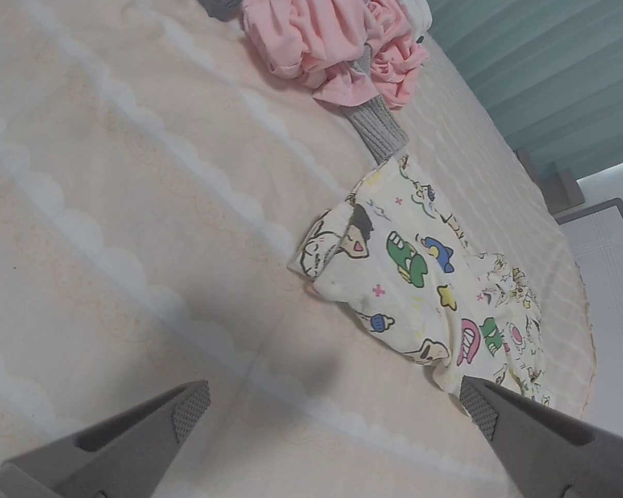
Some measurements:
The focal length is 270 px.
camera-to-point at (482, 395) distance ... 7 centimeters
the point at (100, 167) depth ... 12 centimeters
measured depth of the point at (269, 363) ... 15 centimeters
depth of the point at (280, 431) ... 14 centimeters
